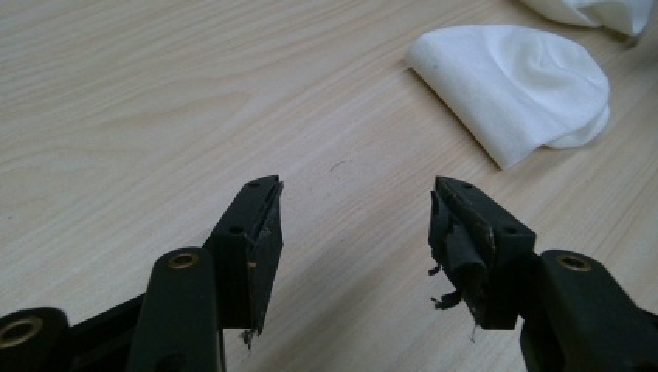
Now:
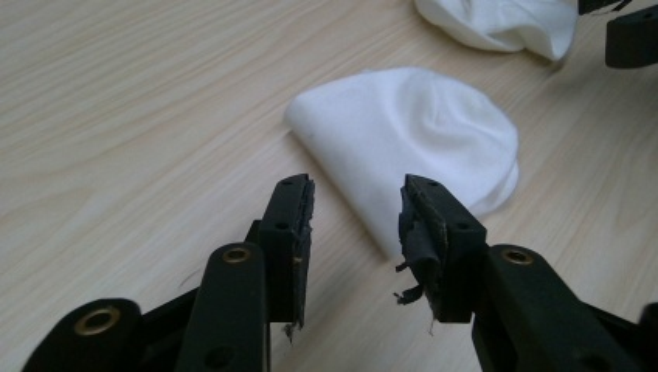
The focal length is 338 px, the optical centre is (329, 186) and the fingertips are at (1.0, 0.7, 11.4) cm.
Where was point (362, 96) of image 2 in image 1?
[476, 41]
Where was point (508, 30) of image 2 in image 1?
[593, 4]
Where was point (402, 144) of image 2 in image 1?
[509, 81]
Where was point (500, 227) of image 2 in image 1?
[589, 159]
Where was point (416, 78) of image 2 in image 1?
[520, 31]
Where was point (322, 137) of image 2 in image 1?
[446, 66]
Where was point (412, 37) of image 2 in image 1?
[500, 9]
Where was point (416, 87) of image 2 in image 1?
[520, 38]
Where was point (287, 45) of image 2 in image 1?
[396, 5]
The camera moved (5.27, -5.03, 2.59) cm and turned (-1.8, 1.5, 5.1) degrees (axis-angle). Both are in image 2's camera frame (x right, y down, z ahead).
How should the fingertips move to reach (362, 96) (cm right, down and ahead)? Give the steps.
Same point in image 1: (476, 41)
Lens distortion: small
Corrected for the turn = (476, 41) rotated by (1.8, -1.5, -5.1) degrees = (454, 18)
Parallax in x = 454 - 362 = 92 px
Pixels from centre = 454 - 329 = 125 px
Depth = (focal length * move right - pixels from centre * move ahead) / parallax = (338 * 5.27 - 125 * 2.59) / 92 = (1781.26 - 323.75) / 92 = 1457.51 / 92 = 15.8 cm
Right of the camera = (x - centre x) * depth / focal length = (362 - 329) * 15.8 / 338 = 1.5 cm
Down from the camera = (y - centre y) * depth / focal length = (96 - 186) * 15.8 / 338 = -4.2 cm
Offset = (right, down, depth) - fingertips = (1.5, -4.2, 15.8) - (1.0, 0.7, 11.4) = (0.5, -4.9, 4.4) cm
If I closed now, would that point be between the fingertips? no
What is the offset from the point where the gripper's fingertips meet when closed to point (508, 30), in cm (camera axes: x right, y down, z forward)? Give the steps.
Same point in image 1: (593, 4)
Lens distortion: small
Corrected for the turn = (593, 4) rotated by (1.8, -1.5, -5.1) degrees = (566, -29)
Parallax in y = -29 - 30 = -59 px
Pixels from centre = -29 - 186 = -215 px
Depth = (focal length * move down - pixels from centre * move ahead) / parallax = (338 * (-5.03) - (-215) * 2.59) / (-59) = (-1700.14 - (-556.85)) / (-59) = -1143.29 / (-59) = 19.4 cm
Right of the camera = (x - centre x) * depth / focal length = (508 - 329) * 19.4 / 338 = 10.3 cm
Down from the camera = (y - centre y) * depth / focal length = (30 - 186) * 19.4 / 338 = -9.0 cm
Offset = (right, down, depth) - fingertips = (10.3, -9.0, 19.4) - (1.0, 0.7, 11.4) = (9.3, -9.7, 8.0) cm
If I closed now, would that point be between the fingertips? no
